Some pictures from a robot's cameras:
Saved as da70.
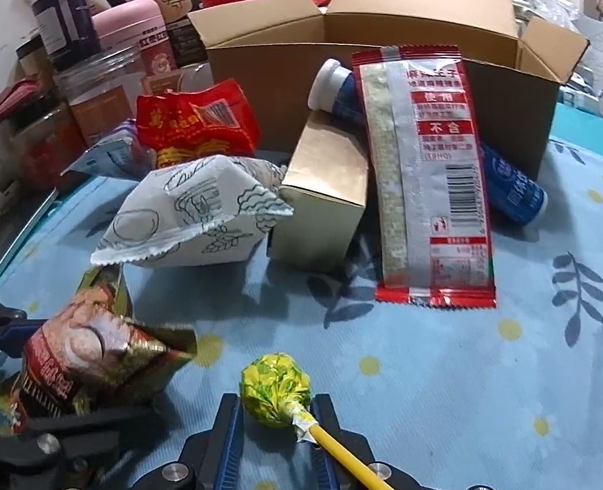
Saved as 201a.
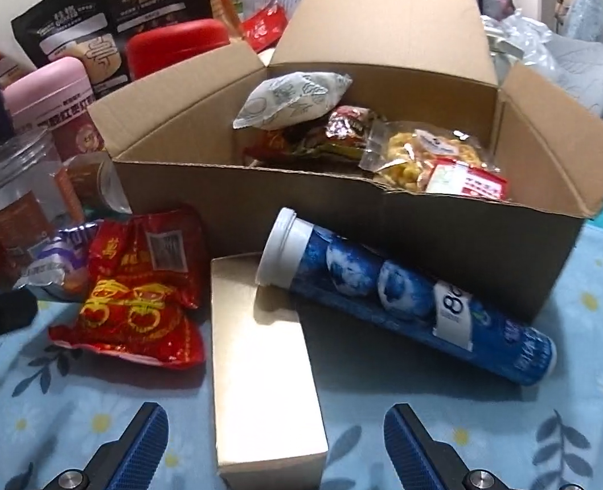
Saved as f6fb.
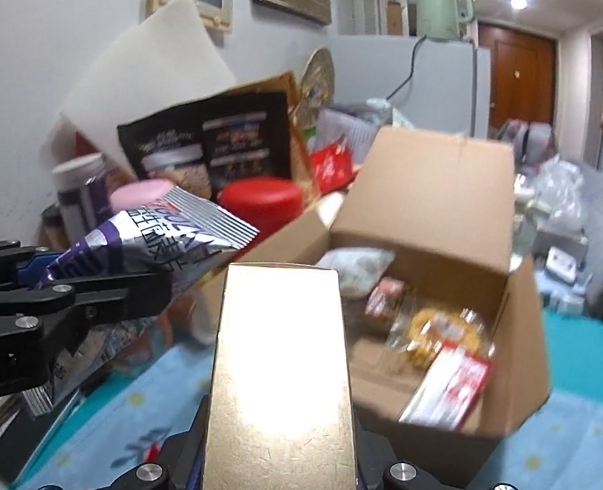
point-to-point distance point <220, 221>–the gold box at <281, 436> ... 3.9 inches
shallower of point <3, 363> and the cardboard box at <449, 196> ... point <3, 363>
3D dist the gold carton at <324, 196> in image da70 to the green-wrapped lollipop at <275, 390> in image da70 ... 3.0 inches
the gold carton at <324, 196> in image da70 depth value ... 5.5 inches
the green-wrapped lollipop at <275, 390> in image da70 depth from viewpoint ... 4.1 inches
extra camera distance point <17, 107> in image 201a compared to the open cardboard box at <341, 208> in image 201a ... 4.4 inches
